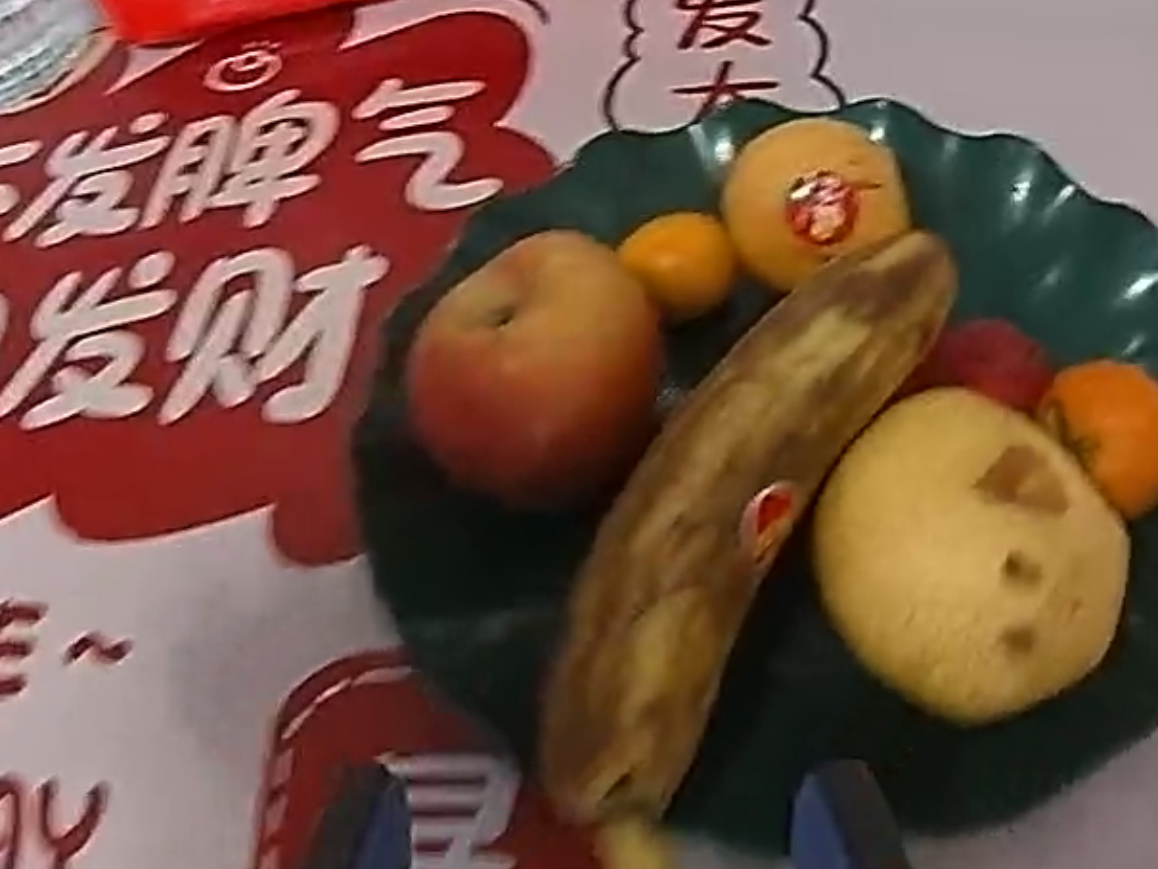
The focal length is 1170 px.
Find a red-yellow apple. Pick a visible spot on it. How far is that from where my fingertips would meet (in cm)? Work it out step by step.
Where the fingertips would meet: pixel (609, 810), depth ≈ 12.9 cm
Red-yellow apple: pixel (534, 364), depth ≈ 27.3 cm
Forward = object depth − fingertip depth = 27.3 − 12.9 = 14.4 cm
Right of the fingertips ≈ -1.6 cm
Down from the fingertips ≈ -6.5 cm
Straight-line distance = √(forward² + right² + down²) = √(14.4² + (-1.6)² + (-6.5)²) = 15.9 cm
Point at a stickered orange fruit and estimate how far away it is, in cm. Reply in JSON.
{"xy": [812, 207], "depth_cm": 30.4}
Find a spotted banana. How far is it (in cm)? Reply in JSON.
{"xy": [741, 504], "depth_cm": 23.8}
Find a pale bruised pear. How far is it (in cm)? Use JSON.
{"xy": [975, 556], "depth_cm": 22.3}
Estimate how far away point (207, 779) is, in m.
0.285
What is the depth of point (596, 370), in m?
0.273
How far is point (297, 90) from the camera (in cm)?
45.5
